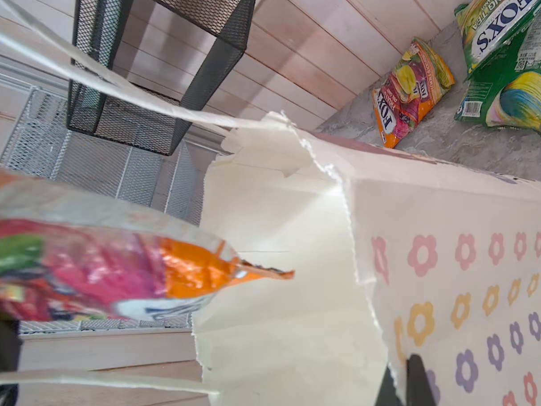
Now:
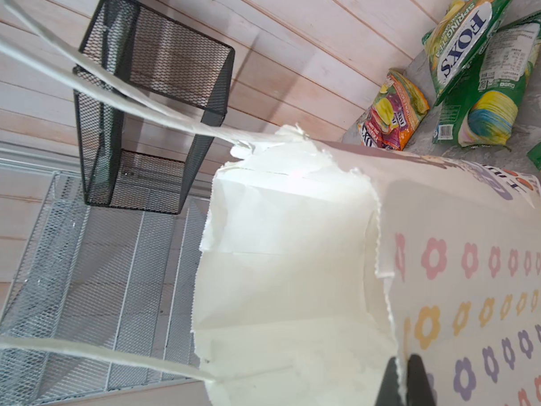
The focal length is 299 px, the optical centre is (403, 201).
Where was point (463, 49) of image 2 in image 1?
[505, 24]
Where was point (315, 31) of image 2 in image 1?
out of view
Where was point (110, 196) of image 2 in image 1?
[96, 124]
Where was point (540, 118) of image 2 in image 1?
out of view
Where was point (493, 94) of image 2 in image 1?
[532, 76]
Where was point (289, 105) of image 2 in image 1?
[302, 58]
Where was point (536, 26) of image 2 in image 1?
out of view
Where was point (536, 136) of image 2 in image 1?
out of view
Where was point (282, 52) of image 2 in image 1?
out of view
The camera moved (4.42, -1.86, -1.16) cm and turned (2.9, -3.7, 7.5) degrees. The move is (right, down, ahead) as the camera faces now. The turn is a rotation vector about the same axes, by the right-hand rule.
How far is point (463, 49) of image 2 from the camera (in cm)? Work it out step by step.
In image 1: (505, 24)
Lens distortion: small, but non-square pixels can throw off triangulation
Depth by eye ≈ 36.1 cm
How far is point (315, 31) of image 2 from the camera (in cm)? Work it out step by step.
In image 1: out of view, so can't triangulate
Depth by eye ≈ 45.7 cm
